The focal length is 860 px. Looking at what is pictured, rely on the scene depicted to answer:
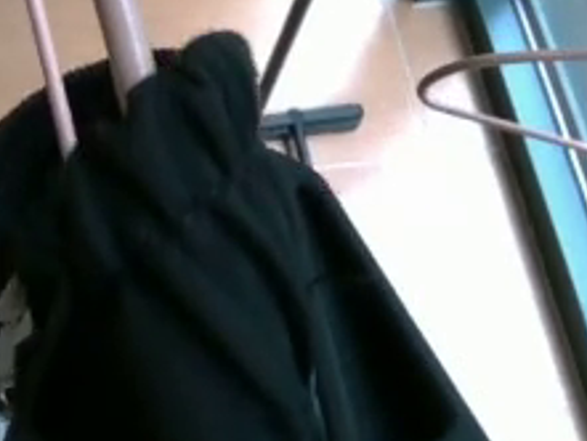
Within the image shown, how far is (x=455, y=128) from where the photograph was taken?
147.2cm

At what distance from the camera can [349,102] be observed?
1458mm

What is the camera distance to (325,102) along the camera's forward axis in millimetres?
1448

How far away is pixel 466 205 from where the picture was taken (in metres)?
1.42

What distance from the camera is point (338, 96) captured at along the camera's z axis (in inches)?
57.28

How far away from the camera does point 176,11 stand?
1.46m

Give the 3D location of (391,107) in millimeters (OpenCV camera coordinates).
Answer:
(154, -187, 1467)

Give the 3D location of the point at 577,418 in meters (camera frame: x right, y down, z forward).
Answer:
(0.402, 0.287, 1.326)

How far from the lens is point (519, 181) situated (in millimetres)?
1456

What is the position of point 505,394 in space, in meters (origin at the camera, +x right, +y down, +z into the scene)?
(0.301, 0.254, 1.319)

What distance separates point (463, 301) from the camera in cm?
136.1

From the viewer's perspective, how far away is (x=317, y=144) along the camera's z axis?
141.8 cm
